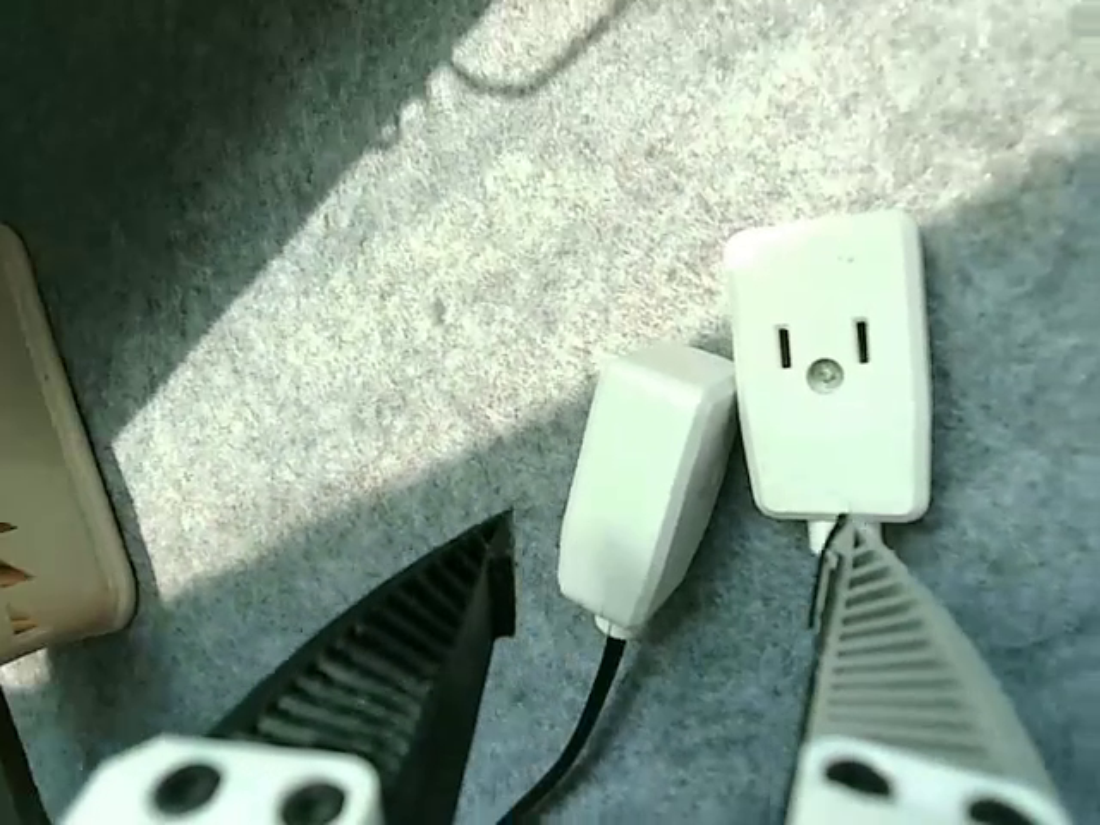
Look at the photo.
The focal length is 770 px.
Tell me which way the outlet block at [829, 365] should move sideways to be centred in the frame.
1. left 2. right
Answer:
1.
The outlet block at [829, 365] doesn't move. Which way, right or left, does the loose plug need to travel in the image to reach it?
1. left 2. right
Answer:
2.
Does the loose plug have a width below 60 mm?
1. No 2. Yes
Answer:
2.
